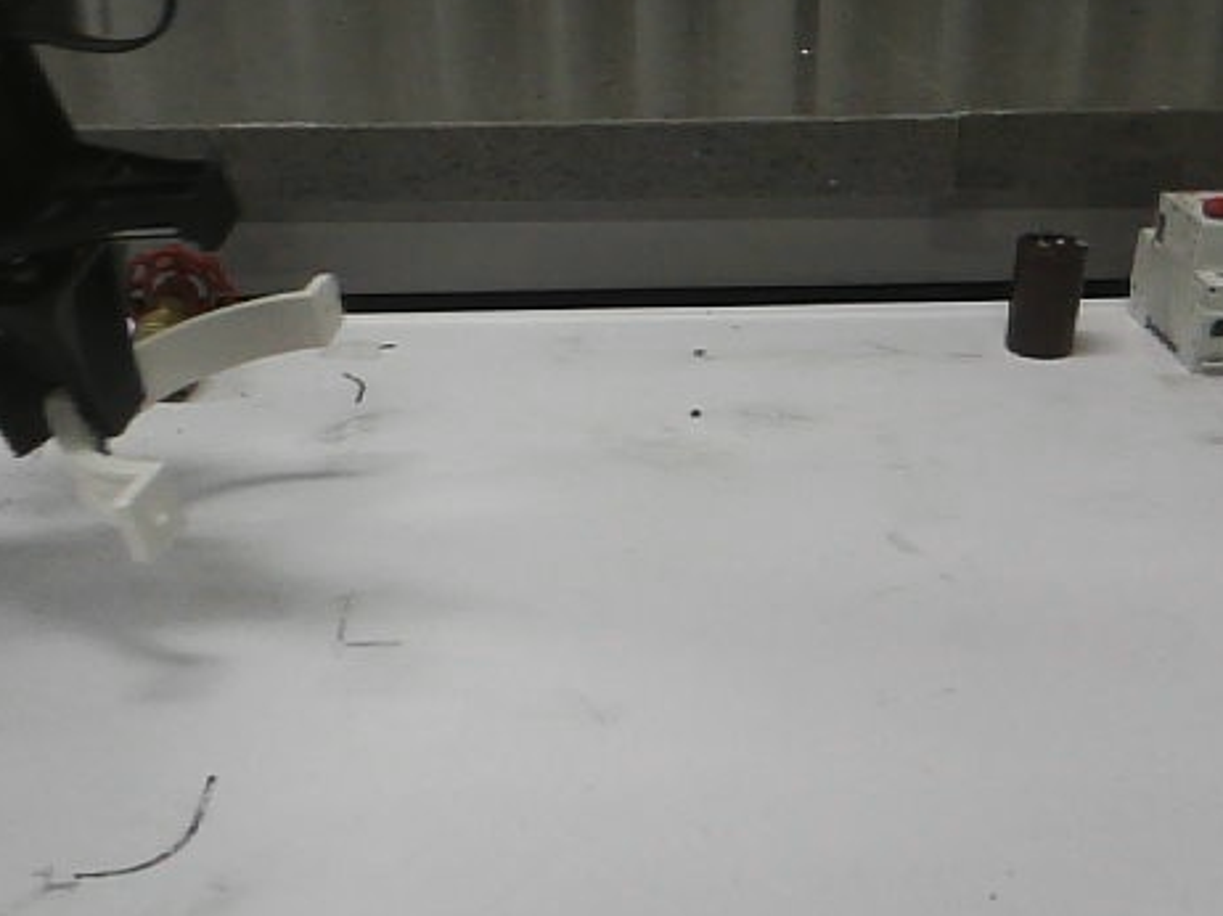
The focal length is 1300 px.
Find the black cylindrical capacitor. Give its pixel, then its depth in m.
(1052, 279), 0.573 m
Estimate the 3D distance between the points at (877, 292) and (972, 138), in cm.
9.0
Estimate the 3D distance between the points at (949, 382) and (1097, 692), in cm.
21.9
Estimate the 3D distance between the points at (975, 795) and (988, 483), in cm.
17.4
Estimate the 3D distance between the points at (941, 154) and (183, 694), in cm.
42.0
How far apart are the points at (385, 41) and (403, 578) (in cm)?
100.1
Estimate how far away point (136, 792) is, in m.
0.344
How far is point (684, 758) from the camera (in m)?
0.354
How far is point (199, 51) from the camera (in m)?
1.270
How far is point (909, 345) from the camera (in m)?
0.611
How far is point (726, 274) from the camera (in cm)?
66.5
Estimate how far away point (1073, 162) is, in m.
0.626
